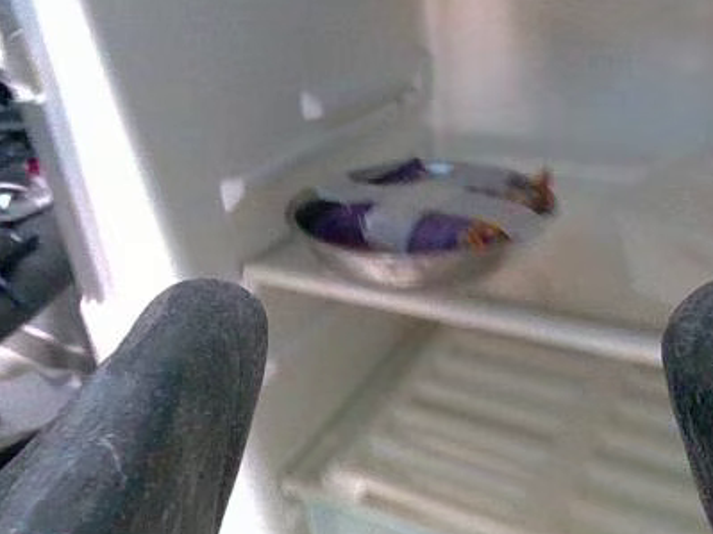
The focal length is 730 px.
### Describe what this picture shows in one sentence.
Two dark gripper fingers frame a blurry view into what looks like an open fridge, where a shiny bowl holding purple and white packets sits on a shelf.

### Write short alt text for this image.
A gripper reaching toward a bowl of purple packets on a pale shelf.

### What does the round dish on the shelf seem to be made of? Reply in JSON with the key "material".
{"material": "metal"}

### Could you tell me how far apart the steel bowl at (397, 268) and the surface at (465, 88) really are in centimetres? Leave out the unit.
26.0

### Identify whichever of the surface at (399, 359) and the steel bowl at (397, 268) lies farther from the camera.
surface at (399, 359)

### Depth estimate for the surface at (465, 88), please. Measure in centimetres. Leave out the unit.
56.3

